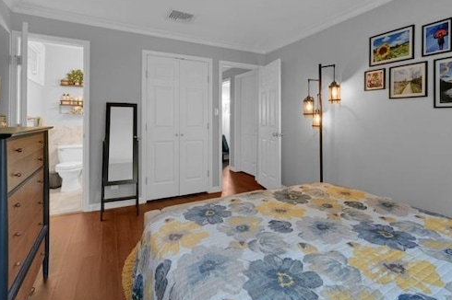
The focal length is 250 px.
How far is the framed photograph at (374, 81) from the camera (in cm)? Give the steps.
Endpoints: (374, 69), (374, 90)
Actual size ≈ 23.7 cm
Size in the image = 90 − 69 = 21 px
Depth = focal length × actual size / size in the image = 250 × 23.7 / 21 = 282.1 cm
